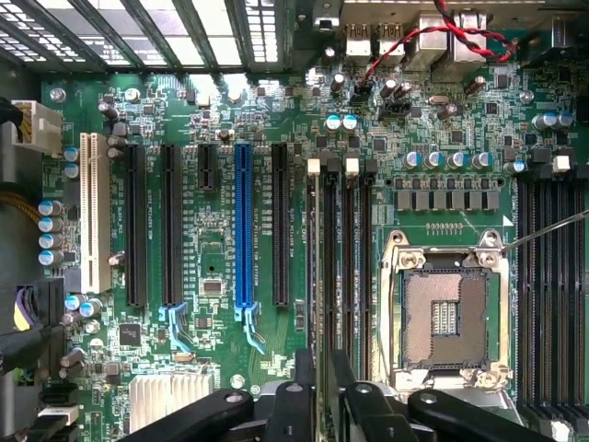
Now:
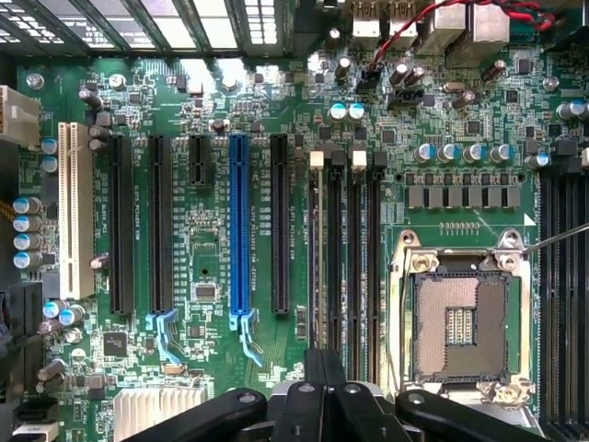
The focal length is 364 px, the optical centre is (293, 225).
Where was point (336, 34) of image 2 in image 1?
[331, 53]
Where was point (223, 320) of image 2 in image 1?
[228, 313]
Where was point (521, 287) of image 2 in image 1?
[500, 282]
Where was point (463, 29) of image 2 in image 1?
[445, 50]
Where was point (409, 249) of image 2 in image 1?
[396, 247]
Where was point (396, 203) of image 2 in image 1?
[386, 205]
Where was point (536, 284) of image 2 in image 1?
[513, 280]
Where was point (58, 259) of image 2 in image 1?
[78, 256]
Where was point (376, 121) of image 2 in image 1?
[368, 130]
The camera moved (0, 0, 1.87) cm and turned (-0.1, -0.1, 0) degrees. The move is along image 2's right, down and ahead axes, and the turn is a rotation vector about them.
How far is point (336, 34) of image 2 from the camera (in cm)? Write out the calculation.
Match in image 1: (331, 53)
Lens distortion: small
With the camera's turn undone = (331, 53) rotated by (0.1, 0.1, 0) degrees = (332, 52)
Shift in y = 52 - 34 = 18 px
Pixels from centre = 52 - 225 = -173 px
Depth = (focal length * move down - pixels from centre * move ahead) / shift = (364 * 0 - (-173) * 1.87) / 18 = (0 - (-323.51)) / 18 = 323.51 / 18 = 18.0 cm
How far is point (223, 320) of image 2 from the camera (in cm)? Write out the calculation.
Match in image 1: (228, 313)
Lens distortion: small
With the camera's turn undone = (228, 313) rotated by (0.1, 0.1, 0) degrees = (229, 312)
Shift in y = 312 - 320 = -8 px, too small to triangulate
Estimated depth: about 19.1 cm
